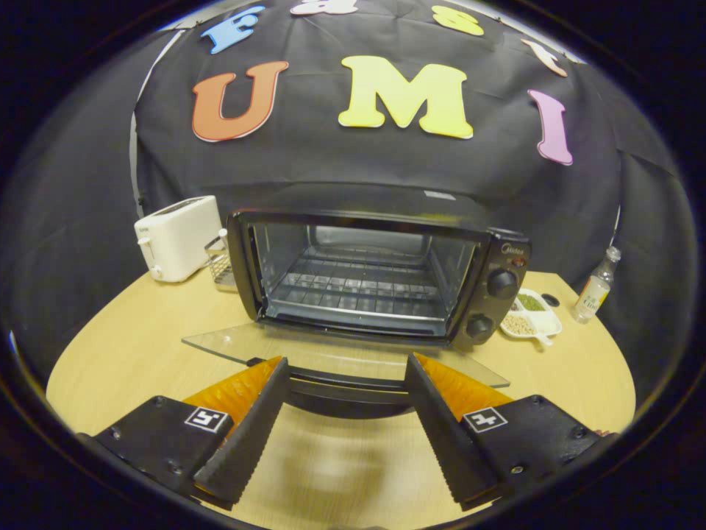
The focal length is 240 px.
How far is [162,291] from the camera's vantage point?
1.238ft

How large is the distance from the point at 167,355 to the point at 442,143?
2.504ft

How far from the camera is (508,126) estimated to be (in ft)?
1.43

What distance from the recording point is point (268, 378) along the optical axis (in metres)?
0.11

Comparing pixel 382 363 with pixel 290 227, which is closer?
pixel 382 363

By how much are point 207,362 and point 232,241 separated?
0.19 meters

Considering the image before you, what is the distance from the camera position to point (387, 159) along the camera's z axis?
539 millimetres

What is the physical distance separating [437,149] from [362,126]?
202 millimetres

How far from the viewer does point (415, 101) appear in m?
0.46

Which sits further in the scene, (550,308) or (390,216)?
(550,308)

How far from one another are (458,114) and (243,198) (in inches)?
25.69

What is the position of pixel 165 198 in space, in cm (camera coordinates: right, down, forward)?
(-61.5, -25.6, 56.4)

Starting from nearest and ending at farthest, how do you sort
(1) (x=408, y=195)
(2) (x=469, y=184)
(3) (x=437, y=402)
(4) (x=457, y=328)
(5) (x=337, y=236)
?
(3) (x=437, y=402) < (4) (x=457, y=328) < (1) (x=408, y=195) < (5) (x=337, y=236) < (2) (x=469, y=184)

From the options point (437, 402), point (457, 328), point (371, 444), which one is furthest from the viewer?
point (457, 328)

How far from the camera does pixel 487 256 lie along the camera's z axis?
21.4 cm

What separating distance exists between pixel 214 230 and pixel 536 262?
0.97 m

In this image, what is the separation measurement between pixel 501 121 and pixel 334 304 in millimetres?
699

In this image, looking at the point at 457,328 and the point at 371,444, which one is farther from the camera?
the point at 457,328

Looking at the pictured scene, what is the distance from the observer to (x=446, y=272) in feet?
1.04

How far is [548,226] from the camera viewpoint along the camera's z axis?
552mm

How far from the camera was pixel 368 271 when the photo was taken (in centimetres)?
41.1

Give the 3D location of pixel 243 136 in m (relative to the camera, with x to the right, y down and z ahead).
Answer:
(-0.302, -0.409, 0.508)

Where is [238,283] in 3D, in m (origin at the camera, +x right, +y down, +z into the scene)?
(-0.142, 0.026, 0.270)
